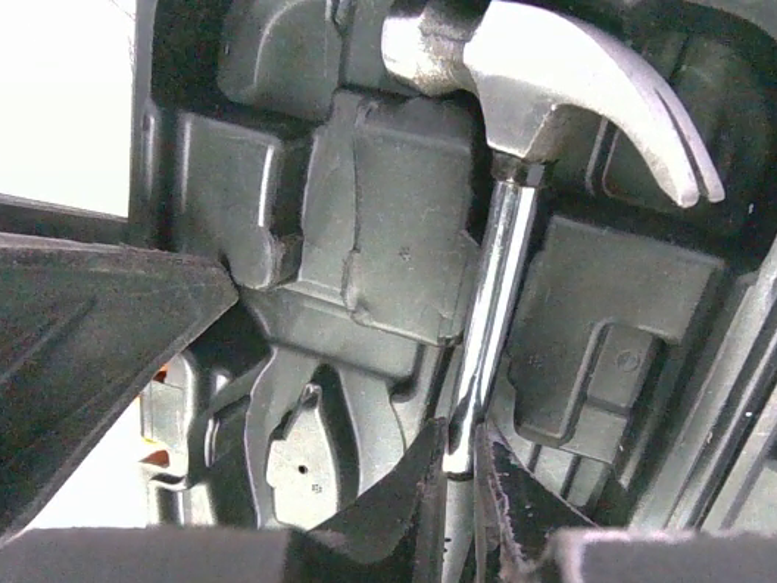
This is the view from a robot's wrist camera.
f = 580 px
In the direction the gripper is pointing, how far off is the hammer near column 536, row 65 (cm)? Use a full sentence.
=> The gripper's remaining advance to be level with the hammer near column 536, row 65 is 2.8 cm.
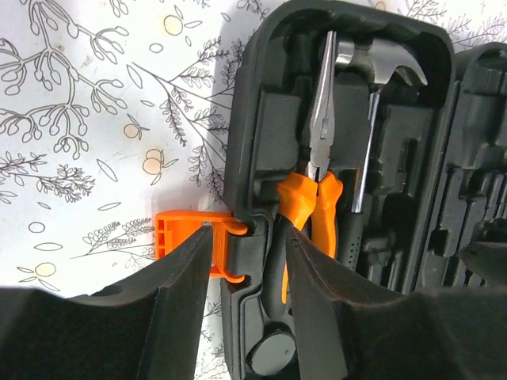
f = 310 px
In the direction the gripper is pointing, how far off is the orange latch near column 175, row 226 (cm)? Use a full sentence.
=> The gripper's remaining advance to be level with the orange latch near column 175, row 226 is 1.2 cm.
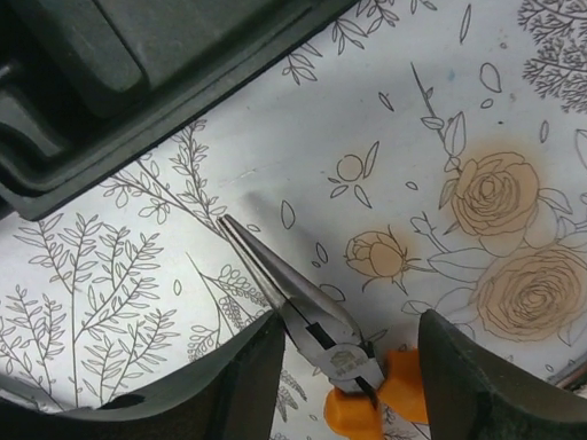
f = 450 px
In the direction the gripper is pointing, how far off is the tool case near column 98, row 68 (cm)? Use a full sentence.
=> The gripper's remaining advance to be level with the tool case near column 98, row 68 is 1.8 cm.
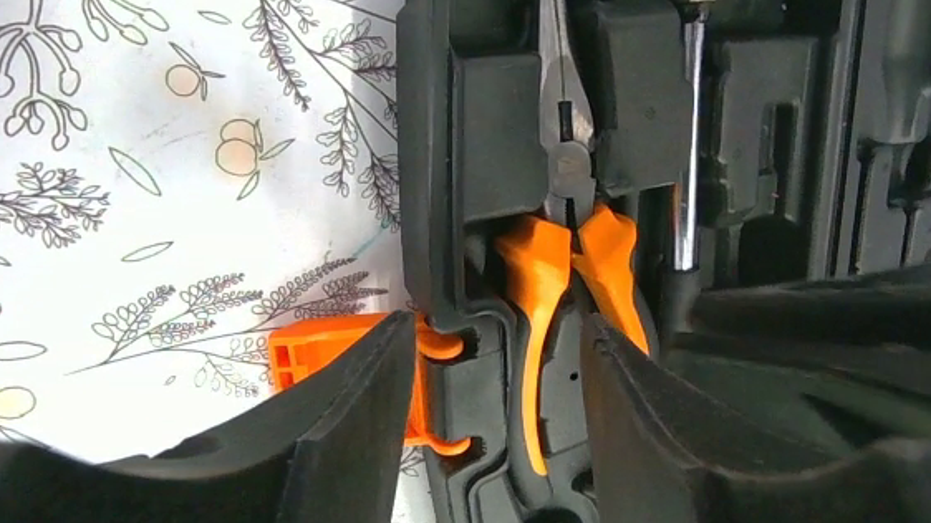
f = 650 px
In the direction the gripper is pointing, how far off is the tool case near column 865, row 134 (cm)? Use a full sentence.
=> The gripper's remaining advance to be level with the tool case near column 865, row 134 is 9.8 cm.
